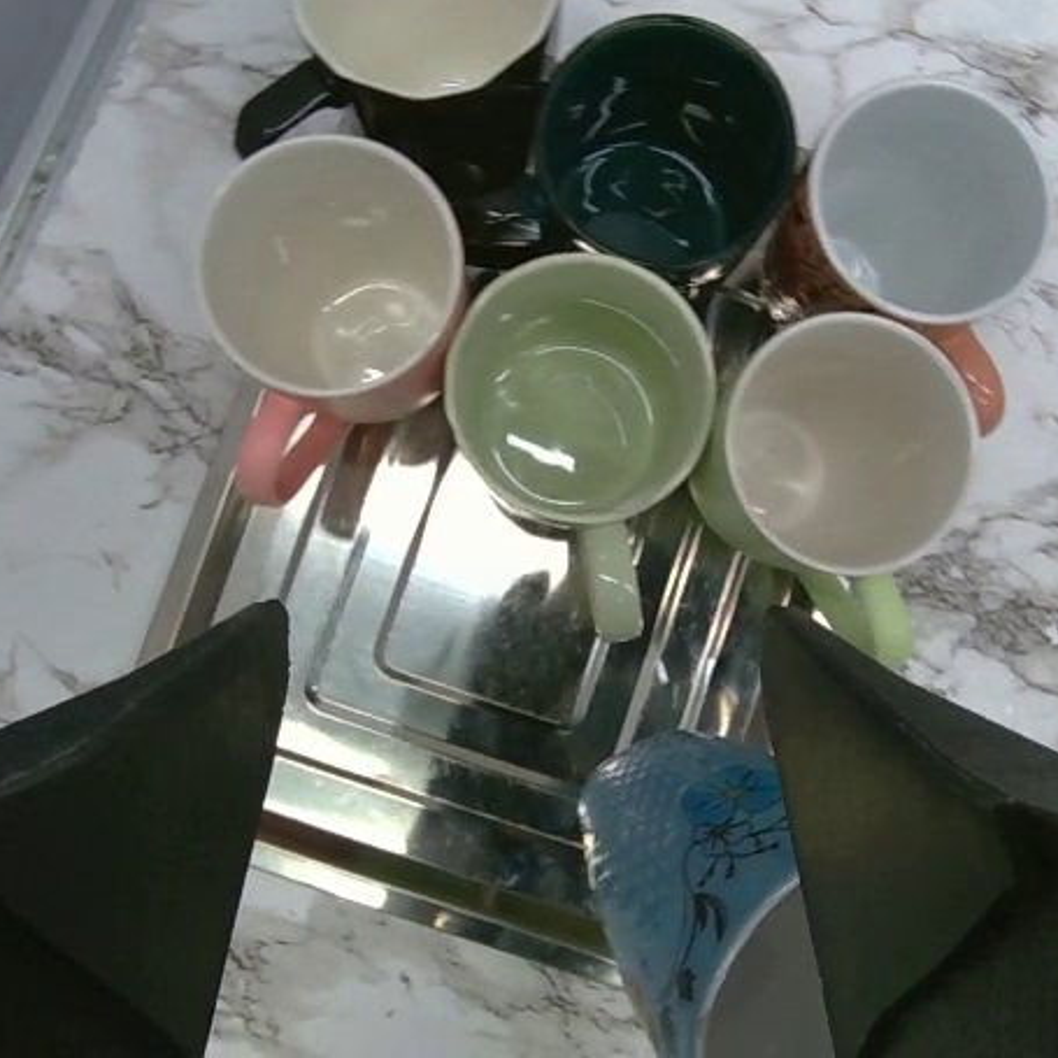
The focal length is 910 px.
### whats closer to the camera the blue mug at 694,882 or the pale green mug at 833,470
The blue mug is in front.

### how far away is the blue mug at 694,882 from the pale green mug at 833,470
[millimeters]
Around 212 millimeters, point to point.

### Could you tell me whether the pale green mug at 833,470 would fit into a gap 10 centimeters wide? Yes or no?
yes

